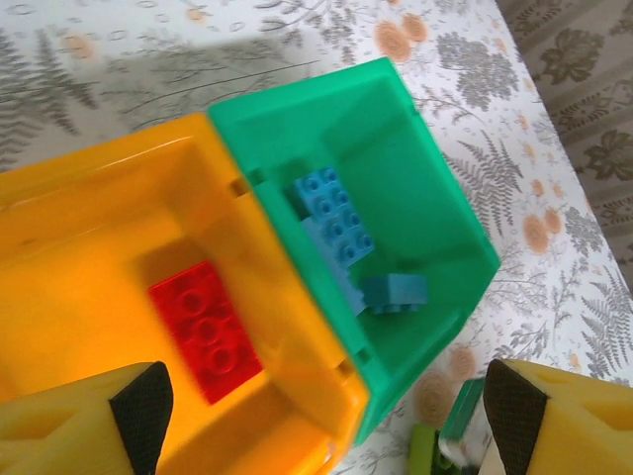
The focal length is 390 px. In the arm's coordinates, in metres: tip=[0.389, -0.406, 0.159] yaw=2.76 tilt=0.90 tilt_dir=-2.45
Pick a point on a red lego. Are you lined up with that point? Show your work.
Red lego: at (192, 302)
Spot straight below the gripper: (208, 370)
Gap right in the picture ≈ -0.010 m
Gap up in the picture ≈ 0.033 m
Picture right, in the arm's axes = (cos(yaw), sin(yaw)) = (cos(2.76), sin(2.76)) = (-0.928, 0.372)
Picture up, in the arm's axes = (-sin(yaw), cos(yaw)) = (-0.372, -0.928)
Move = gap right × picture right + gap up × picture up = -0.010 × (-0.928, 0.372) + 0.033 × (-0.372, -0.928) = (-0.003, -0.034) m
Target = tip + move = (0.389, -0.406) + (-0.003, -0.034) = (0.386, -0.440) m
Distance to move = √((-0.003)² + (-0.034)²) = 0.034 m
Lined up (within 0.02 m)? 0.034 ≥ 0.02, so no
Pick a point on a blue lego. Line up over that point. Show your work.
Blue lego: at (392, 292)
Spot straight below the gripper: (208, 370)
Gap right in the picture ≈ 0.109 m
Gap up in the picture ≈ 0.044 m
Picture right, in the arm's axes = (cos(yaw), sin(yaw)) = (cos(2.76), sin(2.76)) = (-0.928, 0.372)
Picture up, in the arm's axes = (-sin(yaw), cos(yaw)) = (-0.372, -0.928)
Move = gap right × picture right + gap up × picture up = 0.109 × (-0.928, 0.372) + 0.044 × (-0.372, -0.928) = (-0.118, 0.000) m
Target = tip + move = (0.389, -0.406) + (-0.118, 0.000) = (0.271, -0.406) m
Distance to move = √((-0.118)² + 0.000²) = 0.118 m
Lined up before the move (within 0.02 m)? 0.118 ≥ 0.02, so no
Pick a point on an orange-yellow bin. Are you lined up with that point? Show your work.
Orange-yellow bin: at (102, 222)
Spot straight below the gripper: (208, 370)
Gap right in the picture ≈ -0.055 m
Gap up in the picture ≈ 0.072 m
Picture right, in the arm's axes = (cos(yaw), sin(yaw)) = (cos(2.76), sin(2.76)) = (-0.928, 0.372)
Picture up, in the arm's axes = (-sin(yaw), cos(yaw)) = (-0.372, -0.928)
Move = gap right × picture right + gap up × picture up = -0.055 × (-0.928, 0.372) + 0.072 × (-0.372, -0.928) = (0.024, -0.087) m
Target = tip + move = (0.389, -0.406) + (0.024, -0.087) = (0.413, -0.493) m
Distance to move = √(0.024² + (-0.087)²) = 0.090 m
Lined up (within 0.02 m)? 0.090 ≥ 0.02, so no
